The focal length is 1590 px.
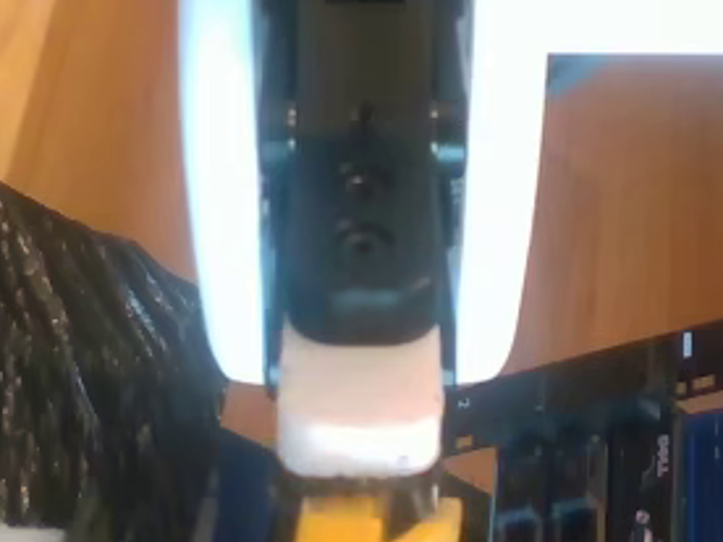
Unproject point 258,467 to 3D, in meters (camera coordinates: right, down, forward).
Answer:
(-0.046, 0.088, 0.726)

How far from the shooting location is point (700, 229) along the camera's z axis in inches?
102.21

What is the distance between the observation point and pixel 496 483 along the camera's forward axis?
639mm

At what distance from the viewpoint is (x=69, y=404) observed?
1.990ft

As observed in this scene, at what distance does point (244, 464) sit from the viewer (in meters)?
0.72

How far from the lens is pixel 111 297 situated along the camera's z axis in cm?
63.2

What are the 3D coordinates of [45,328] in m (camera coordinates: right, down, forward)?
(-0.118, 0.021, 0.605)

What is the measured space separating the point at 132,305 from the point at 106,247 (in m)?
0.03

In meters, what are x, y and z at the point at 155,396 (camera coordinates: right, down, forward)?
(-0.081, 0.050, 0.639)

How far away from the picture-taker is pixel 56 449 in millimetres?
599

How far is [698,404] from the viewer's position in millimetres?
600

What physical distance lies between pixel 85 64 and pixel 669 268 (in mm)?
1011

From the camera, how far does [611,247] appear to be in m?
2.38

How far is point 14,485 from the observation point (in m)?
0.58

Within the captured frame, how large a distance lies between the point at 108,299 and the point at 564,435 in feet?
0.61
